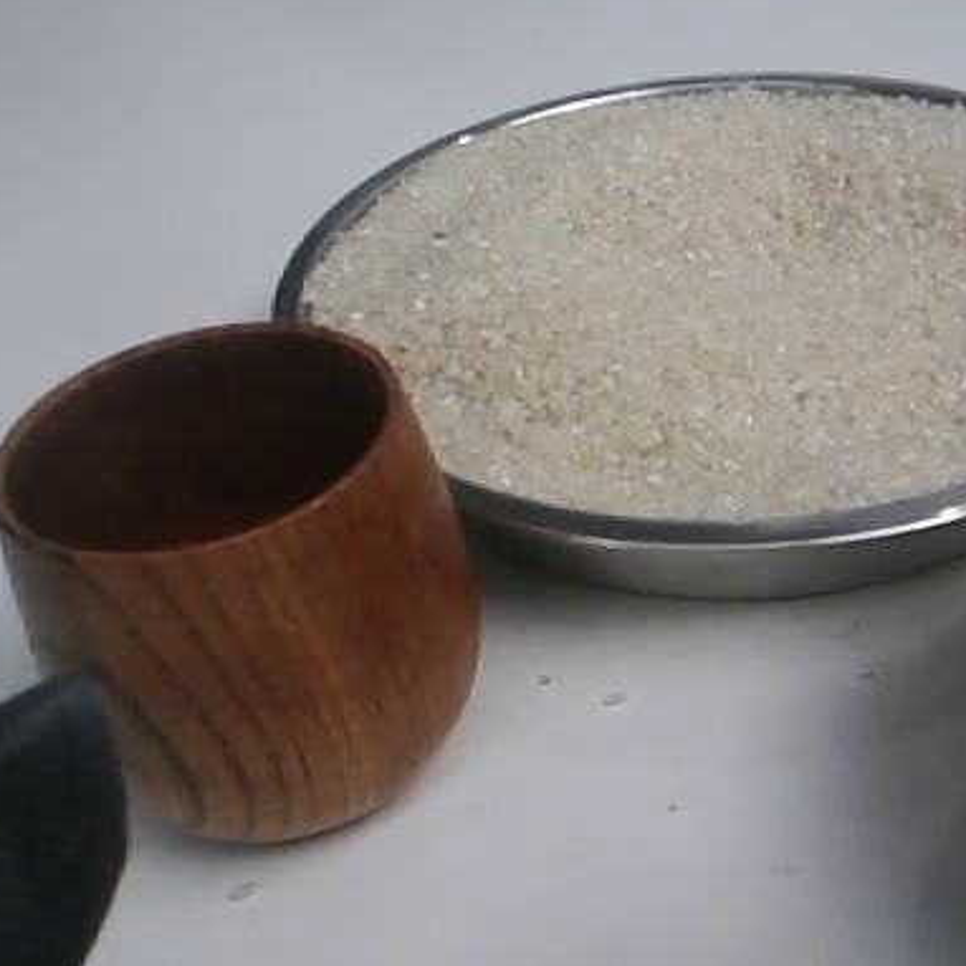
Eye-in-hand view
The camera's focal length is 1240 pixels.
Taking x as the pixel column, increasing rightward, which object would argmax over x return: the wooden cup or the rice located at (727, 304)? the rice
Scanning this image right to left, as in Arabic, would you reach the rice before or after the centre? before
Scrolling through this picture from its upper end, which of the rice or the wooden cup do you come across first? the rice
